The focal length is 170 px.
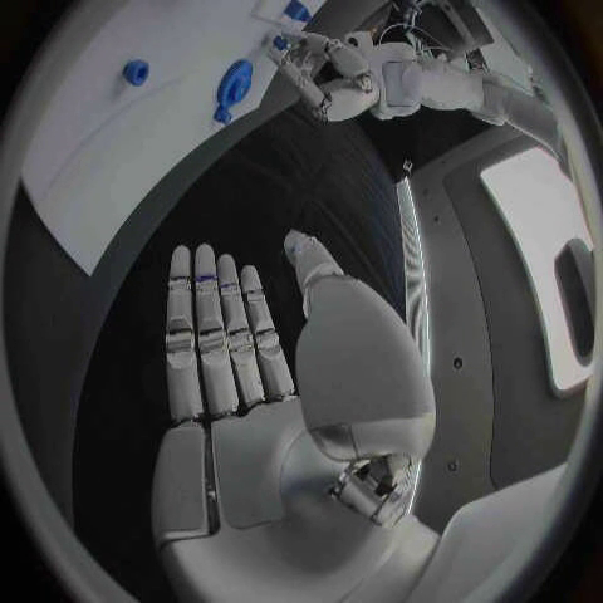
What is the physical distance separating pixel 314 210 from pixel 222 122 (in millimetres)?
834

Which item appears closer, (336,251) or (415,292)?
(336,251)

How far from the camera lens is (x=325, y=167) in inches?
44.18

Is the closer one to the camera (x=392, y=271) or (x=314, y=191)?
(x=314, y=191)

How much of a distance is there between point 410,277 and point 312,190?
1.48m

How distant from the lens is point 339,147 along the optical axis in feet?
4.41

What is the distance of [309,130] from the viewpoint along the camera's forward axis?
3.615 feet

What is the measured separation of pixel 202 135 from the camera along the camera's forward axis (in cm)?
18.0

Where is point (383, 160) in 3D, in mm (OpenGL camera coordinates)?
(1507, 1932, -2288)

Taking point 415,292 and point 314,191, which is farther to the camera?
point 415,292

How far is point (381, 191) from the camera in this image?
71.20 inches

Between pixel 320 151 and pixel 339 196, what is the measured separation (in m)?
0.34

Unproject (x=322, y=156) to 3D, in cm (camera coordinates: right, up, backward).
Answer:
(20.2, 89.9, -112.4)

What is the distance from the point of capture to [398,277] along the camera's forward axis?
1634 millimetres

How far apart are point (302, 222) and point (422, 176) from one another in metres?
2.51

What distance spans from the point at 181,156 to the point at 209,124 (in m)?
0.06

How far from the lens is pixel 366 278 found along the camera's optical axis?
1.19m

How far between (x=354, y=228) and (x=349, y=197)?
9.23 inches

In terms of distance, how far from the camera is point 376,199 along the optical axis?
1621 millimetres

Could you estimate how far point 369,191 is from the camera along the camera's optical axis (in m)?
1.55

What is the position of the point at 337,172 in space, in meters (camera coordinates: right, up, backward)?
(0.336, 0.838, -1.209)
